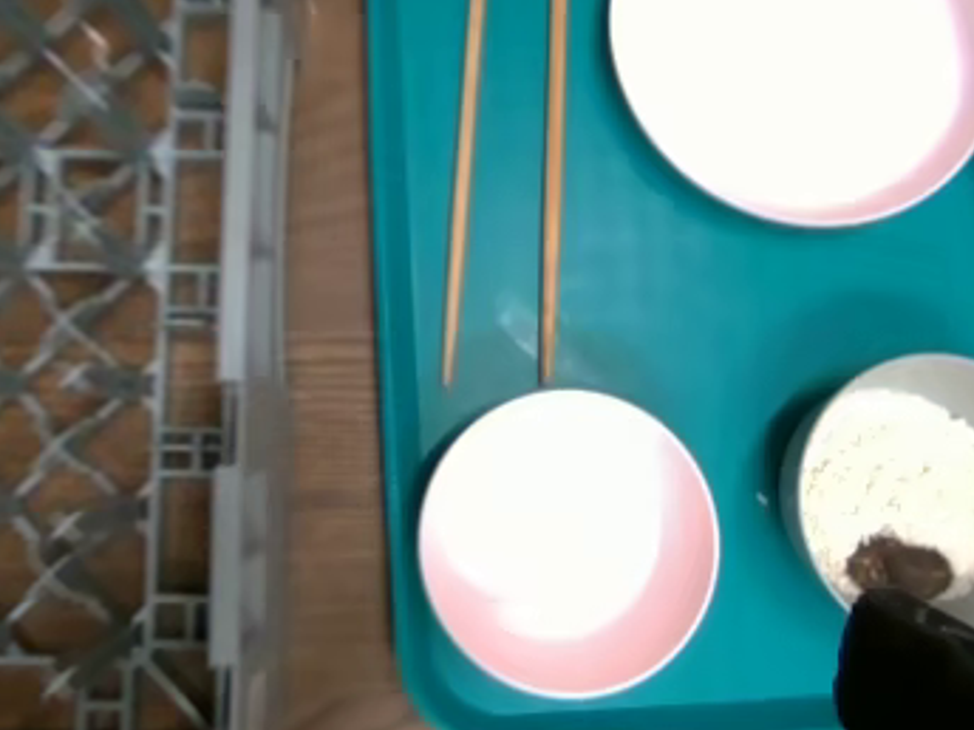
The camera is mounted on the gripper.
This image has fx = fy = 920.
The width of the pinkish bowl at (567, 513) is 11.9 cm.
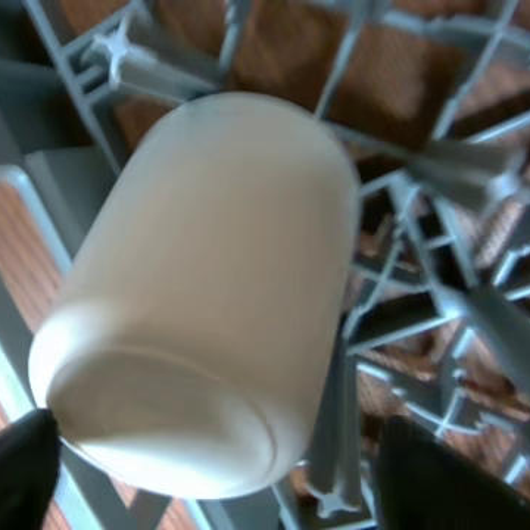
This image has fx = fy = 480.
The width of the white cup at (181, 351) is 6.0 cm.
